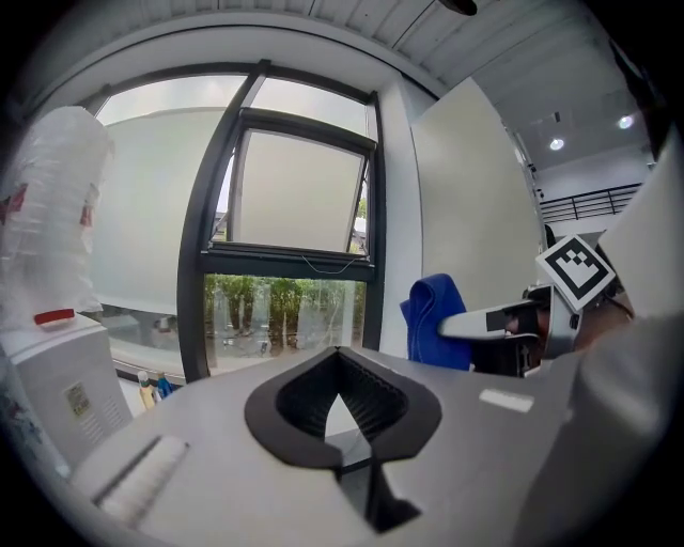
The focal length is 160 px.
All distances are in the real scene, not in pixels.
<question>how far between the spot at pixel (381, 193) and the spot at pixel (285, 270)
No need to be exact. Reply in plain English.</question>
<answer>From the spot at pixel (381, 193) to the spot at pixel (285, 270) it is 696 millimeters.</answer>
<question>how far between the spot at pixel (442, 291) and the spot at pixel (399, 187)
No need to be exact. Reply in plain English.</question>
<answer>From the spot at pixel (442, 291) to the spot at pixel (399, 187) it is 804 millimeters.</answer>
<question>how far between the spot at pixel (336, 208) and the spot at pixel (448, 342)
No need to be exact. Reply in plain English.</question>
<answer>From the spot at pixel (336, 208) to the spot at pixel (448, 342) it is 869 millimeters.</answer>
<question>the spot at pixel (241, 337) vs the spot at pixel (448, 342), which is further away
Reply in plain English.</question>
<answer>Seen from the camera, of the spot at pixel (241, 337) and the spot at pixel (448, 342) the further one is the spot at pixel (241, 337).</answer>
<question>Tell me the distance from the viewpoint to the spot at pixel (399, 187). No need to be exact. Reply in plain English.</question>
<answer>The estimated depth of the spot at pixel (399, 187) from the camera is 782 millimeters.</answer>
<question>How far does the spot at pixel (442, 291) lie from the point of view of this shot? No need to be exact. Reply in plain English.</question>
<answer>Looking through the camera, the spot at pixel (442, 291) is about 167 millimeters away.</answer>
